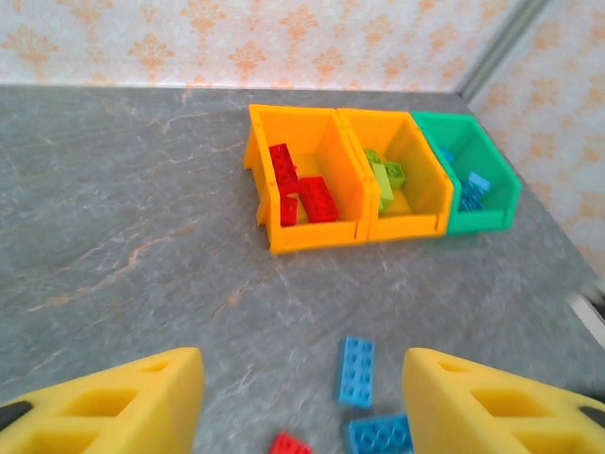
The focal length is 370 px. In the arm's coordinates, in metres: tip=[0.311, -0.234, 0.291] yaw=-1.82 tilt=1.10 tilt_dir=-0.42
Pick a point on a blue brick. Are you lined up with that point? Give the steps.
Blue brick: pixel (357, 372)
Going straight down, the gripper lands at: (205, 452)
Gap right in the image ≈ 0.138 m
Gap up in the image ≈ 0.070 m
Image right, in the arm's axes = (cos(yaw), sin(yaw)) = (cos(-1.82), sin(-1.82)) = (-0.247, -0.969)
Image up, in the arm's axes = (-sin(yaw), cos(yaw)) = (0.969, -0.247)
Move = gap right · image right + gap up · image up = 0.138 · (-0.247, -0.969) + 0.070 · (0.969, -0.247) = (0.034, -0.151) m
Target = tip + move = (0.311, -0.234) + (0.034, -0.151) = (0.345, -0.385) m
Distance to move = √(0.034² + (-0.151)²) = 0.155 m
Lined up (within 0.02 m)? 0.155 ≥ 0.02, so no
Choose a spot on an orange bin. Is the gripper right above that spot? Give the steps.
Orange bin: pixel (408, 225)
Going straight down, the gripper lands at: (205, 452)
Gap right in the image ≈ 0.214 m
Gap up in the image ≈ 0.247 m
Image right, in the arm's axes = (cos(yaw), sin(yaw)) = (cos(-1.82), sin(-1.82)) = (-0.247, -0.969)
Image up, in the arm's axes = (-sin(yaw), cos(yaw)) = (0.969, -0.247)
Move = gap right · image right + gap up · image up = 0.214 · (-0.247, -0.969) + 0.247 · (0.969, -0.247) = (0.186, -0.268) m
Target = tip + move = (0.311, -0.234) + (0.186, -0.268) = (0.497, -0.502) m
Distance to move = √(0.186² + (-0.268)²) = 0.326 m
Lined up (within 0.02 m)? 0.326 ≥ 0.02, so no
